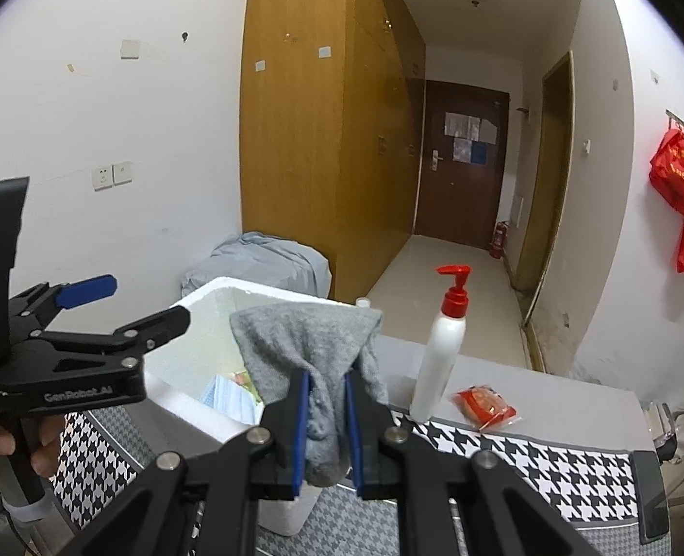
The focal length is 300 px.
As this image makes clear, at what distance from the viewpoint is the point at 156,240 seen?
3.569 ft

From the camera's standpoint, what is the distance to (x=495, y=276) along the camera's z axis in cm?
276.5

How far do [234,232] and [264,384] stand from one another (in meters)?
1.590

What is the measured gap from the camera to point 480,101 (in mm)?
2830

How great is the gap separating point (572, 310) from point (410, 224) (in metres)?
2.498

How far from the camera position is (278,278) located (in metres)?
1.214

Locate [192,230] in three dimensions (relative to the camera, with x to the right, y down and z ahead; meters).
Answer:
(-0.702, -0.235, 1.277)

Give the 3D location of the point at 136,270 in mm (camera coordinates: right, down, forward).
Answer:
(-841, -48, 1015)

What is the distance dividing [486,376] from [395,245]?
2.521 metres

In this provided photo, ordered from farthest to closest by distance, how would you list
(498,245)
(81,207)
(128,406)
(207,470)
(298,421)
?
(498,245)
(81,207)
(128,406)
(298,421)
(207,470)

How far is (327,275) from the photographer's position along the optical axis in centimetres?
145.7

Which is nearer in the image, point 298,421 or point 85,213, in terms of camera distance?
point 298,421

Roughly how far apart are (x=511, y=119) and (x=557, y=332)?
9.078ft

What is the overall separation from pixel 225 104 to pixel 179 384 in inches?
58.06

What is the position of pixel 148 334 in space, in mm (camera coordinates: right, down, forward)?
(-100, 28, 129)

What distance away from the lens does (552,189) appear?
2.004 metres

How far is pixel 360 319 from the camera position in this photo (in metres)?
0.143

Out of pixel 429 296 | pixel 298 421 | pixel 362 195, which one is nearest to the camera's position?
pixel 298 421

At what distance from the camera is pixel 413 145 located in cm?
291.2

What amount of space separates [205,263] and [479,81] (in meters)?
3.578

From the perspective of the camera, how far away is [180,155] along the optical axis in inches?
43.07

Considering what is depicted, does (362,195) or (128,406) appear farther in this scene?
(362,195)

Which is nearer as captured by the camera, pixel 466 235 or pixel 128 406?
pixel 128 406
